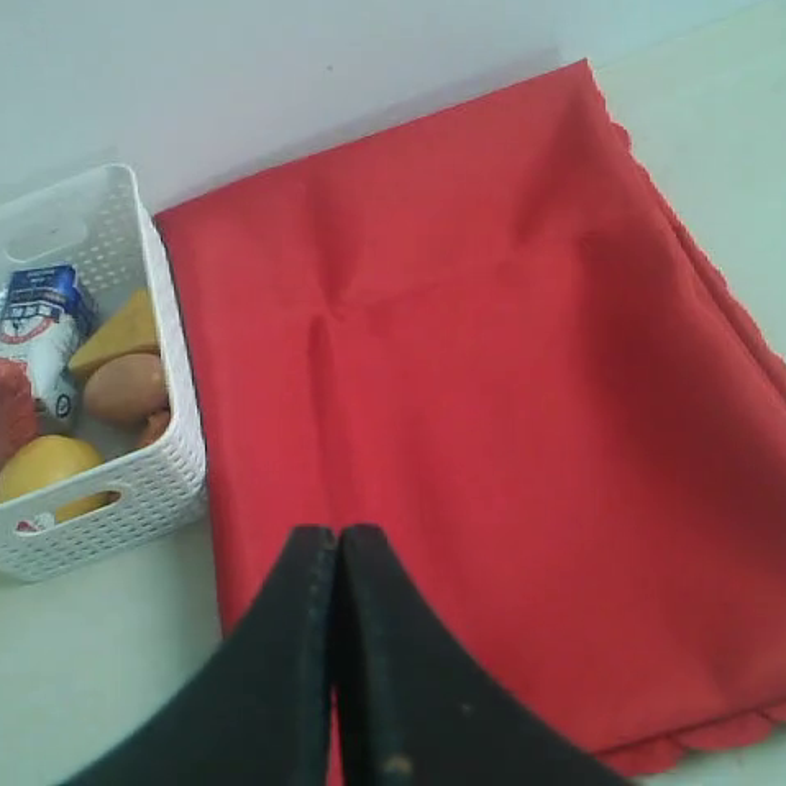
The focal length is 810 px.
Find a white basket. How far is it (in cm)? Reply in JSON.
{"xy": [92, 220], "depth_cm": 51.2}
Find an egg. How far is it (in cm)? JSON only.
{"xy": [125, 391], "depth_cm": 45.9}
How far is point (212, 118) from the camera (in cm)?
50.9
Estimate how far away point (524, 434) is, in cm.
41.0
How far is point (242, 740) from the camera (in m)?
0.066
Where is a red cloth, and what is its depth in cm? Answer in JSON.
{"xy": [468, 343], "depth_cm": 44.9}
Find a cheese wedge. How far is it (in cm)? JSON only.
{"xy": [128, 333], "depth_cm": 48.2}
